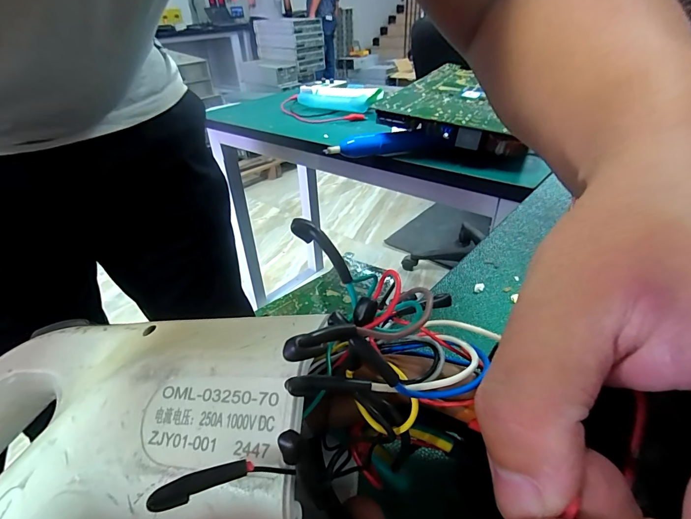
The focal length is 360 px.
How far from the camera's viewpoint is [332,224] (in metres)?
2.06

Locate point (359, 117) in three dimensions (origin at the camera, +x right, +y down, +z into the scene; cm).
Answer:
(2.4, -26.2, 68.3)

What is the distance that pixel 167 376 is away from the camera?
0.351ft

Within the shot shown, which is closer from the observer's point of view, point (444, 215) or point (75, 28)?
point (75, 28)

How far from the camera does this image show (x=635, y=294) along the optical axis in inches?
3.22

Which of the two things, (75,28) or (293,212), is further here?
(293,212)

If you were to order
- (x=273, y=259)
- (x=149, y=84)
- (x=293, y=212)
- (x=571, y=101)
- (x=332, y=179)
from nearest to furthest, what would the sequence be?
(x=571, y=101) → (x=149, y=84) → (x=273, y=259) → (x=293, y=212) → (x=332, y=179)

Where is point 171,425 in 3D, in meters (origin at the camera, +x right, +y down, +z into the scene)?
(-0.050, 0.048, 0.099)

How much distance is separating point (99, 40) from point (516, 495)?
0.34m

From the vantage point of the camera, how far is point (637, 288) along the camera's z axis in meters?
0.08

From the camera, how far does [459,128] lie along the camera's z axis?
0.43m

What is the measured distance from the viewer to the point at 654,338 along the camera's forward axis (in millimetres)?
77

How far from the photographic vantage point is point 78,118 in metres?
0.34

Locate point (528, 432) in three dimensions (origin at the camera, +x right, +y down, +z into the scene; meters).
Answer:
(0.039, 0.038, 0.078)

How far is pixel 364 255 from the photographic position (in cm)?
176.9

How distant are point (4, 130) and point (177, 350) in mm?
325

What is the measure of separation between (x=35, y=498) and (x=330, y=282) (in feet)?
3.38

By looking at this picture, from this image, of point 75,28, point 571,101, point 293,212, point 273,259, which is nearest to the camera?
point 571,101

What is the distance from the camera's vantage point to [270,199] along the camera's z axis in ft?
8.89

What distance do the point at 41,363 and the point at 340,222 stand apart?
1.91 meters

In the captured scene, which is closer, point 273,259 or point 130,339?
point 130,339

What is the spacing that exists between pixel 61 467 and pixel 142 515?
38mm

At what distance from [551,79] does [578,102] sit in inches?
1.12
